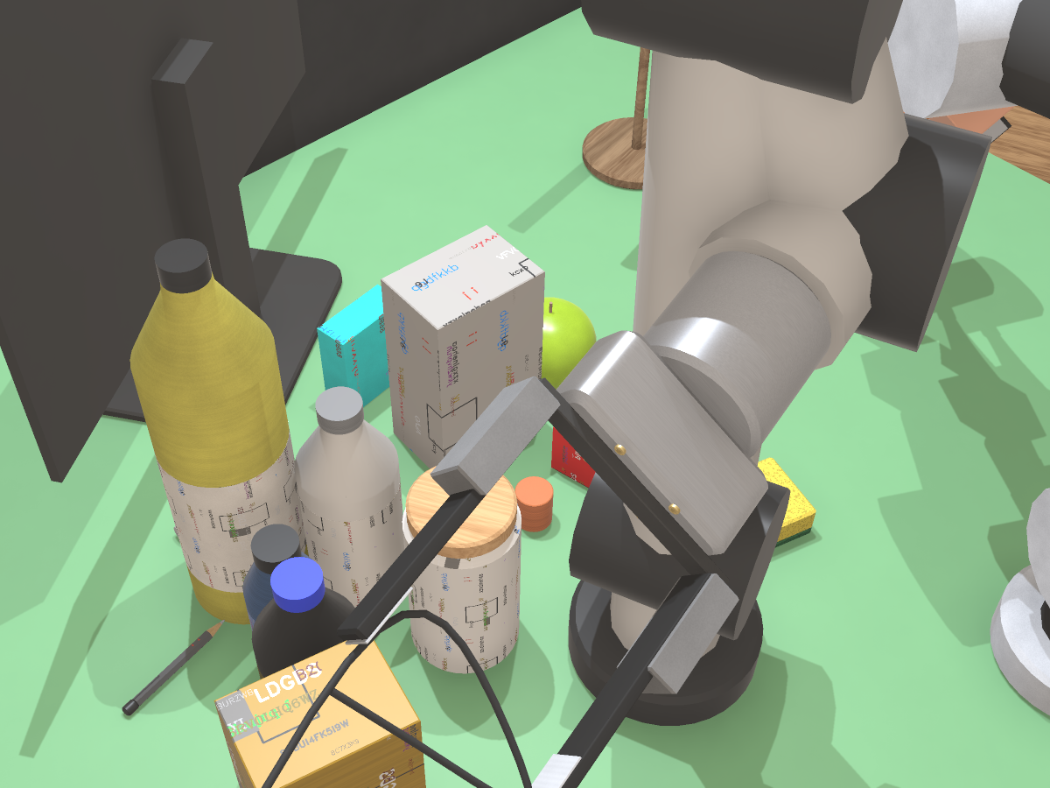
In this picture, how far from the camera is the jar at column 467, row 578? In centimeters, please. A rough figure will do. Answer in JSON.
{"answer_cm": 85}

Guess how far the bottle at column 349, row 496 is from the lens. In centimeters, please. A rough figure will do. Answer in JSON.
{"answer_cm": 87}

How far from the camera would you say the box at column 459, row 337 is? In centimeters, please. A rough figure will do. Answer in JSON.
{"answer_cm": 95}

